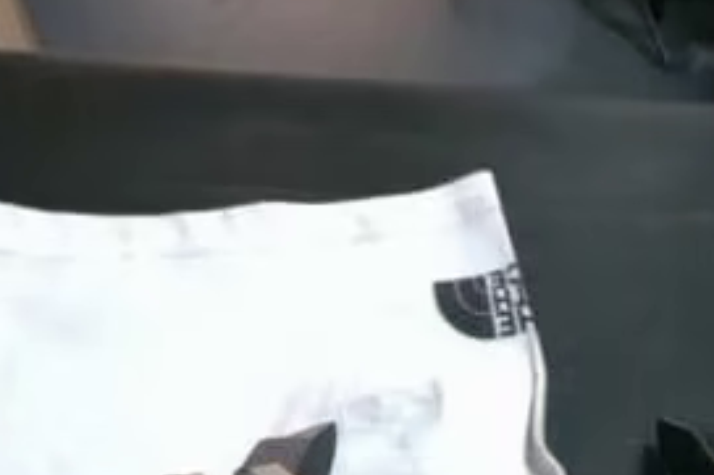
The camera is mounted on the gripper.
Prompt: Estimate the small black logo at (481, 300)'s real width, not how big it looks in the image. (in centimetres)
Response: 2.6 cm.

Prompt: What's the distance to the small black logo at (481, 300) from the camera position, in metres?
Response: 0.256 m.

